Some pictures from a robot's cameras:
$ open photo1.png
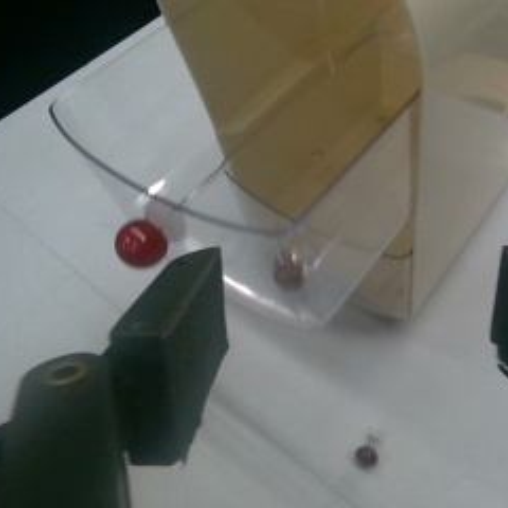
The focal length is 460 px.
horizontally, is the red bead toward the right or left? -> left
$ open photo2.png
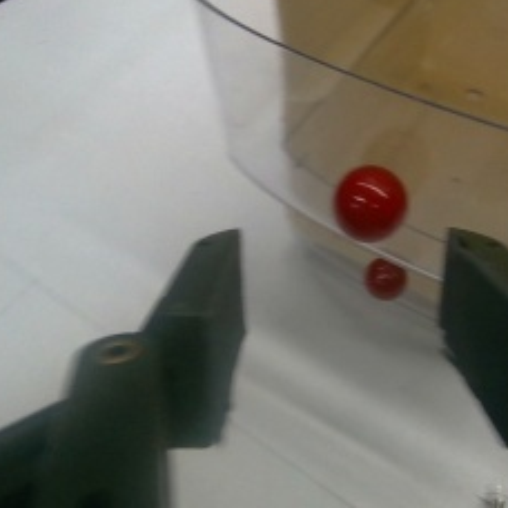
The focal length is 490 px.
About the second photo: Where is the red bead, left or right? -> right
